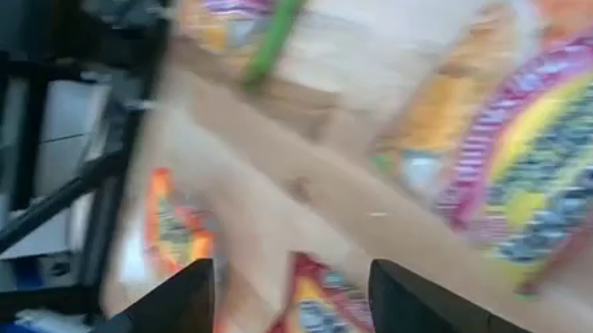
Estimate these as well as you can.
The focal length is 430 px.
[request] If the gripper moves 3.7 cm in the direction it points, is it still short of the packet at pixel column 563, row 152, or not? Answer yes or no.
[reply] yes
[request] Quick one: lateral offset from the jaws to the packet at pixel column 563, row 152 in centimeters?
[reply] right by 11.1 cm
